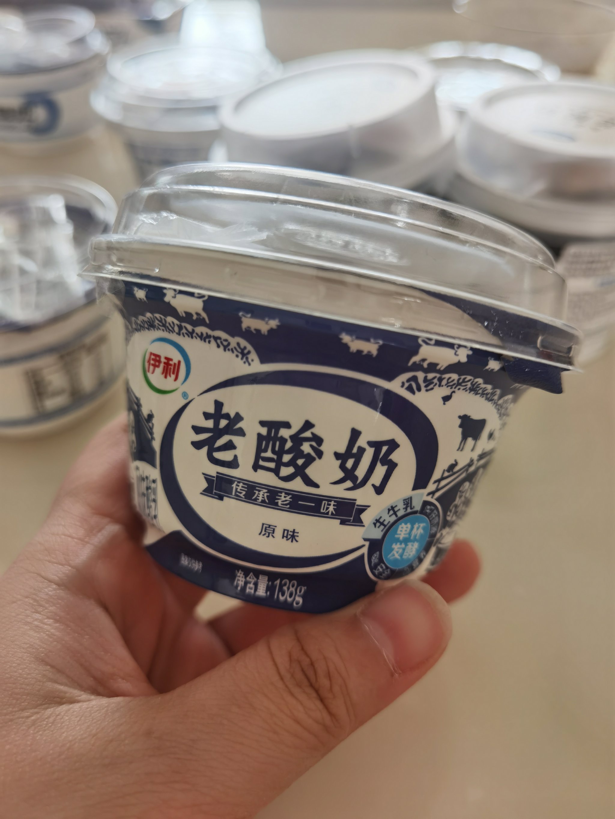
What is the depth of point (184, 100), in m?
0.28
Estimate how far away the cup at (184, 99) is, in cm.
31.0
